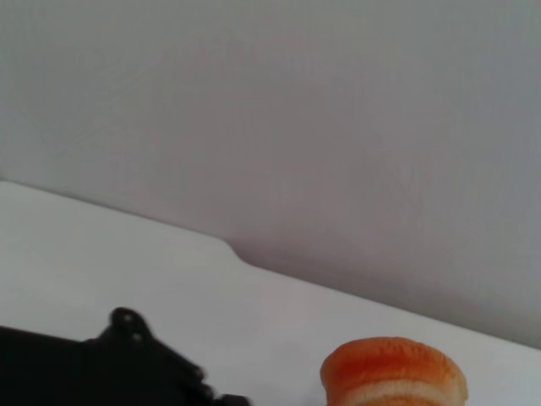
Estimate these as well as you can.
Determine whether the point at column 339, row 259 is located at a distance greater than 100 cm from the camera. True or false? false
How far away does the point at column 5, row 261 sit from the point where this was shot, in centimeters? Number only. 56.3
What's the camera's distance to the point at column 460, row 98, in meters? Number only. 0.328
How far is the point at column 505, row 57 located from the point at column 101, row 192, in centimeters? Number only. 46.2
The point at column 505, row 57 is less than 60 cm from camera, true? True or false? true
